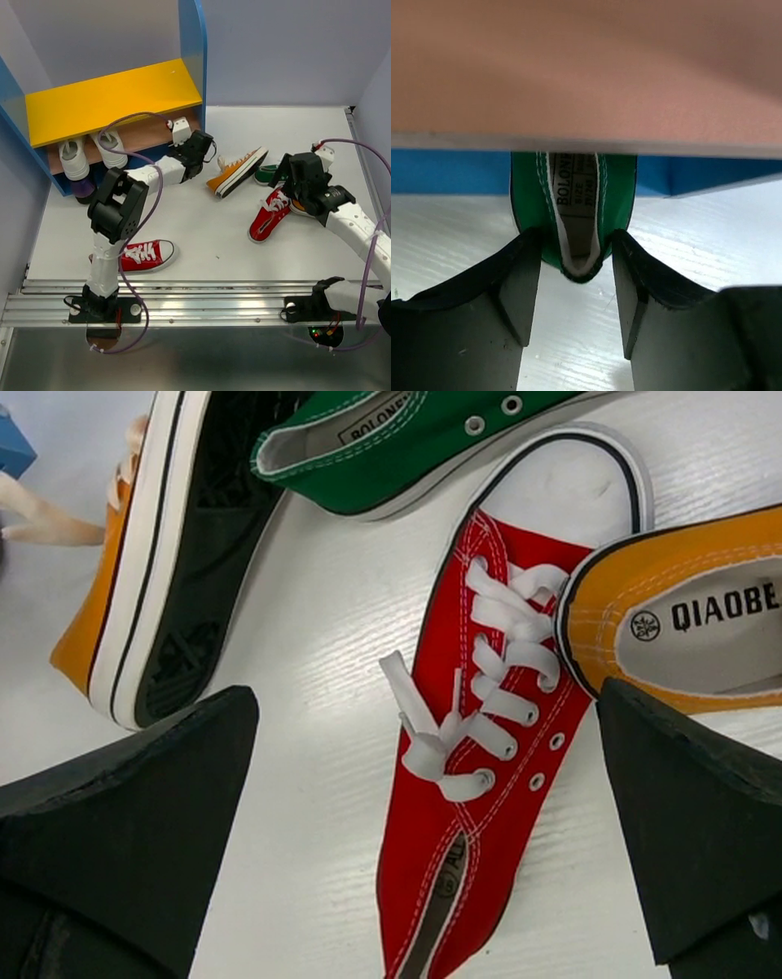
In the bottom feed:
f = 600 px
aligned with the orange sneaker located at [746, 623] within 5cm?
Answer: No
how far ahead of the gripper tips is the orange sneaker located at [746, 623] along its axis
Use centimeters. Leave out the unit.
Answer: 5.8
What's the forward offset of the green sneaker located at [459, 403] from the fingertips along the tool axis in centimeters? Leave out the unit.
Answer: 13.7
